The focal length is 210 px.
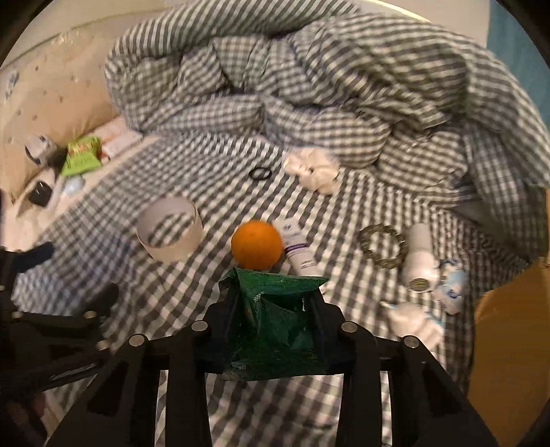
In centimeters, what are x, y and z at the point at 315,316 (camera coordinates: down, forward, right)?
(3.9, 8.3, 1.7)

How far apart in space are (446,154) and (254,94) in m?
0.390

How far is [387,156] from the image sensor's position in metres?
0.343

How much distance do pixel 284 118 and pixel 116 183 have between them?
0.332 metres

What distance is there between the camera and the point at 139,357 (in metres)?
0.052

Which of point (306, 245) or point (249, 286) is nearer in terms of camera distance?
point (249, 286)

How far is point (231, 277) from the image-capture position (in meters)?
0.112

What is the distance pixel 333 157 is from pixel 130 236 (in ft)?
0.999

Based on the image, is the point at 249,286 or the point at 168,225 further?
the point at 168,225

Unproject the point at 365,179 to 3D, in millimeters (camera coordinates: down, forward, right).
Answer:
(-77, 345, 157)

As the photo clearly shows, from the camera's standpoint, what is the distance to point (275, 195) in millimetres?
313

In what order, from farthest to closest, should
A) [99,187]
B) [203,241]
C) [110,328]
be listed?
[99,187] → [203,241] → [110,328]

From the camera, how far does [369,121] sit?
32.4 cm

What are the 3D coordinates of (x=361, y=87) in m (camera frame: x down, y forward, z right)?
(-0.225, 0.280, 0.143)

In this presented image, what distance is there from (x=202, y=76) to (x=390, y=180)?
1.446ft

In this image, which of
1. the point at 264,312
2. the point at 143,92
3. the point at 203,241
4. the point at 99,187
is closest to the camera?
the point at 264,312

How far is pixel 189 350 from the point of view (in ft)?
0.193

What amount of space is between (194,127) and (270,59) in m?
0.216

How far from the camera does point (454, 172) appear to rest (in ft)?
0.899

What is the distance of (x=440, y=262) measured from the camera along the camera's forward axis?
0.815 feet

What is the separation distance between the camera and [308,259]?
0.230 meters

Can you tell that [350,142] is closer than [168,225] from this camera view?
No

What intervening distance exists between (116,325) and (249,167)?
0.307 m
